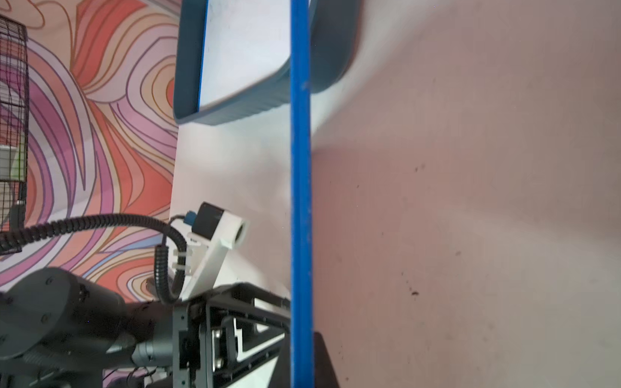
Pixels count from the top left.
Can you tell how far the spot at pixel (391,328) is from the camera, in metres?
Approximately 0.201 metres.

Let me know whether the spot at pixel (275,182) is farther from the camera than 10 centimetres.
yes

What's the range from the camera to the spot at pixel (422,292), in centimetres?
Maybe 18.7 centimetres.

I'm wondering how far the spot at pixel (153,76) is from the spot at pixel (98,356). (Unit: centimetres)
Best guess: 62.0 centimetres.

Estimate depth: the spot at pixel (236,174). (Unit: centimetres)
I'd say 40.4 centimetres.

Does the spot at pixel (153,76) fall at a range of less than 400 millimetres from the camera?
no

